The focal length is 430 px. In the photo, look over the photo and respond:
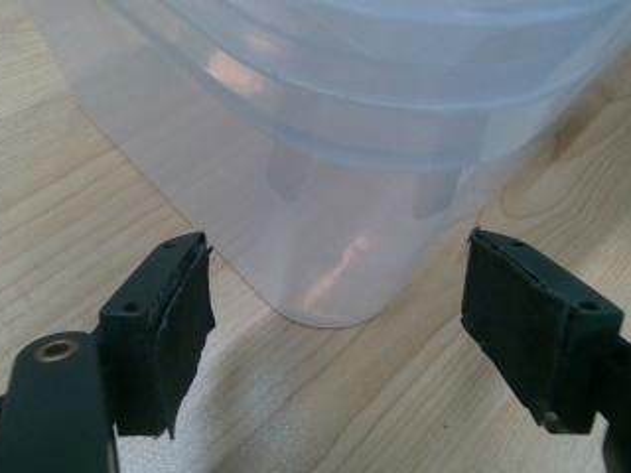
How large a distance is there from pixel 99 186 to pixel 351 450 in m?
0.132

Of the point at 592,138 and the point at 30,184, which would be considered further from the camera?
the point at 592,138

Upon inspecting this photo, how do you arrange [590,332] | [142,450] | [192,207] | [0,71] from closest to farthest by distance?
[590,332], [142,450], [192,207], [0,71]

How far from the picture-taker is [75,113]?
7.17 inches

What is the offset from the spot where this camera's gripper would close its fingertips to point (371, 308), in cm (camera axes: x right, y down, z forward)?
(1.4, 1.6, 2.5)

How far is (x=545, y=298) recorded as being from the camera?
0.245 ft

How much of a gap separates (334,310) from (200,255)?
0.057 m

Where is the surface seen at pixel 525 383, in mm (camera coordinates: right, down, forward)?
(38, 27, 79)

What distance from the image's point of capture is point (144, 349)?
0.067 metres

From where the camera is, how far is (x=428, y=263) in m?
0.161

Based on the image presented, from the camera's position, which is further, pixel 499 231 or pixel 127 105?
pixel 499 231

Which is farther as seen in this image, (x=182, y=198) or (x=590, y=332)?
(x=182, y=198)

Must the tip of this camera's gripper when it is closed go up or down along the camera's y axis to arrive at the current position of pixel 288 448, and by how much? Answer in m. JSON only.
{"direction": "down", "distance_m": 0.054}

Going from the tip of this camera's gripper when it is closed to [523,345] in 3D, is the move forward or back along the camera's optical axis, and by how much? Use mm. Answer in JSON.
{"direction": "back", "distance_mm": 34}

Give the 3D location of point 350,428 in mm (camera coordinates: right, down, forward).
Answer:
(10, 57, 128)

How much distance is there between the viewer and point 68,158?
169 mm

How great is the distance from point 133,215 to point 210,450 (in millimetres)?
88

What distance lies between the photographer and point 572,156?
0.641 feet

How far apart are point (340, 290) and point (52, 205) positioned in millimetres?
115

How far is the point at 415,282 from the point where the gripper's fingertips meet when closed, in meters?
0.054

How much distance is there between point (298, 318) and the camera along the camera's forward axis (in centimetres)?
14.1

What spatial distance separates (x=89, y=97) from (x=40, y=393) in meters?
0.146

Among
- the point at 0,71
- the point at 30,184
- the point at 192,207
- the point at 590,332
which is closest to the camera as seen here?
the point at 590,332

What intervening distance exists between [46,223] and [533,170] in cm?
19.9

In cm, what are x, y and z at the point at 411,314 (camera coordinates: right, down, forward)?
(3.3, 2.7, 15.0)

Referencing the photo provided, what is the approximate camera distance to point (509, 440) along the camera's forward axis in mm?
131

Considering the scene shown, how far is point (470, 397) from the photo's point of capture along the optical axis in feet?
0.448
